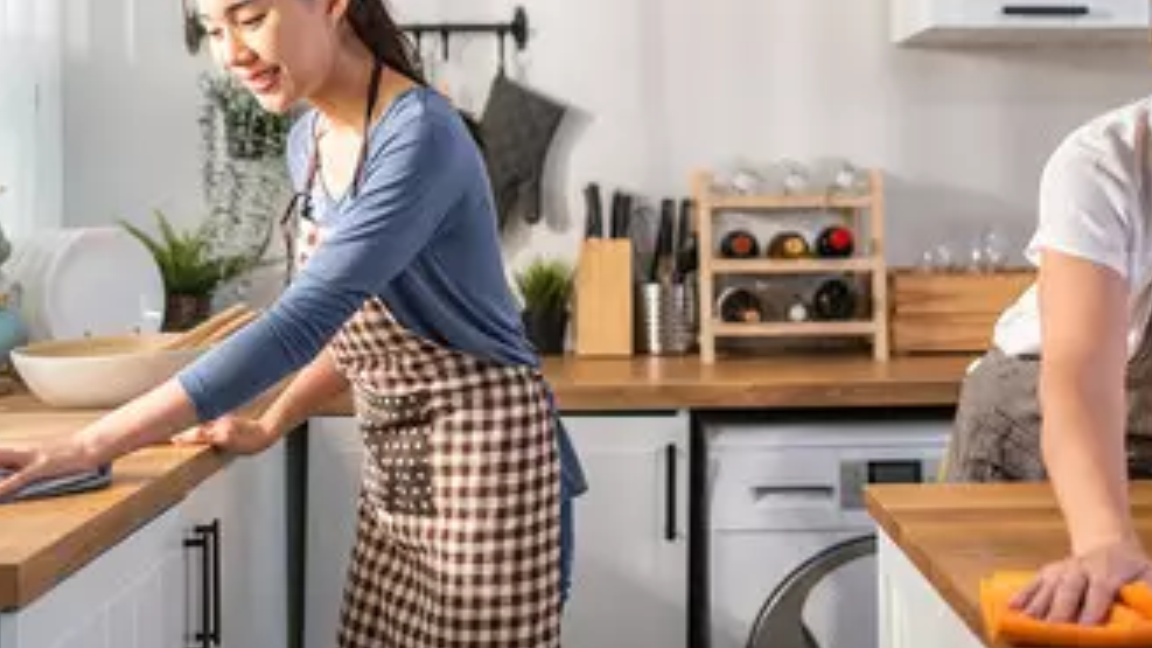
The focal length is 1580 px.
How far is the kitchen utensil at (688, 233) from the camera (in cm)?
328.7
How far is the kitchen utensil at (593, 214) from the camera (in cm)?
329.1
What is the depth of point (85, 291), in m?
2.717
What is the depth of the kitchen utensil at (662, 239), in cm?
328.3
